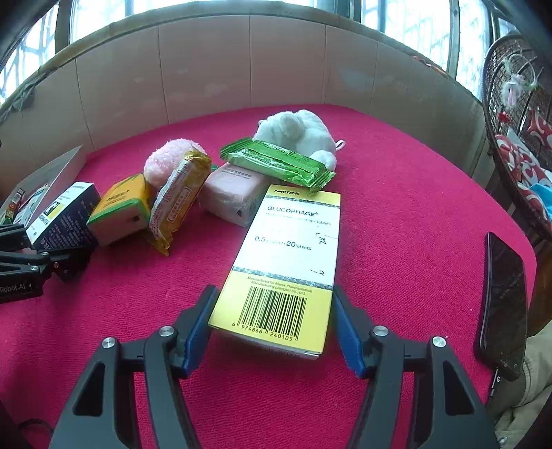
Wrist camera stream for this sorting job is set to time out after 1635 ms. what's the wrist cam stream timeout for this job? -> The wrist camera stream timeout is 1635 ms.
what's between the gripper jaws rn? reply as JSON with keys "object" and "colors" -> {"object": "Glucophage box", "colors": ["yellow", "white"]}
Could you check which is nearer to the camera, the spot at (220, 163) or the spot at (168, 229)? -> spot at (168, 229)
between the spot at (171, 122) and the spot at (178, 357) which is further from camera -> spot at (171, 122)
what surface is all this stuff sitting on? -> A pinkish-red cloth-like surface
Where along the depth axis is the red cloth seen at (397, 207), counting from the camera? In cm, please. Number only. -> 18.5
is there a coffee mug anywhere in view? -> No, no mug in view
